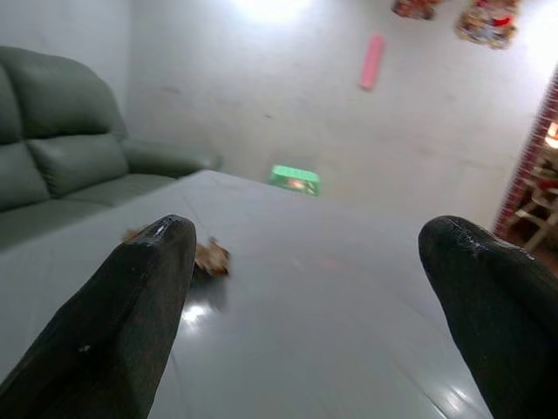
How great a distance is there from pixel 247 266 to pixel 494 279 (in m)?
0.426

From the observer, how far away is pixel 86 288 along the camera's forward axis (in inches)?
2.71

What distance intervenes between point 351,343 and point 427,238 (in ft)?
0.989

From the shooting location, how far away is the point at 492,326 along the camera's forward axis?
0.071 m

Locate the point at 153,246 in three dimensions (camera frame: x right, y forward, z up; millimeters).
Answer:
(-26, 74, -8)

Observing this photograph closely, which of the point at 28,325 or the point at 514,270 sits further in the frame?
the point at 28,325

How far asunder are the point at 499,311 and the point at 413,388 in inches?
11.72

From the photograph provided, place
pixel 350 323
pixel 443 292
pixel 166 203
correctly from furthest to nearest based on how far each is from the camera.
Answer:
pixel 166 203, pixel 350 323, pixel 443 292

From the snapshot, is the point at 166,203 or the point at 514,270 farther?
the point at 166,203

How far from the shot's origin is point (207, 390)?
274 mm

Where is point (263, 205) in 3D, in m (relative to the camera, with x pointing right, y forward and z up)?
(-0.033, 0.808, 0.009)

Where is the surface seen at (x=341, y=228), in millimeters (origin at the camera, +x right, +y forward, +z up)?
(138, 779, -41)

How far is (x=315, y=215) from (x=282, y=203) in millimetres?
83

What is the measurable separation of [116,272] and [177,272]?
0.65 inches

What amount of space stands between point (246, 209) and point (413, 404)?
0.536m

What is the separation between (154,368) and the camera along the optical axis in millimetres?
74

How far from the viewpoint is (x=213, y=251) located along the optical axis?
1.540 ft

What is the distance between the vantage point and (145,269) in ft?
0.220

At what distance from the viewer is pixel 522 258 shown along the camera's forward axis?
2.80 inches

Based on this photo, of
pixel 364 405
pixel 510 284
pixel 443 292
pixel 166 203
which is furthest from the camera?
pixel 166 203

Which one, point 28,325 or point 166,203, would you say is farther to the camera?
point 166,203

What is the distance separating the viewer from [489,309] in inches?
2.81

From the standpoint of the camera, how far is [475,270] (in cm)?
7.6
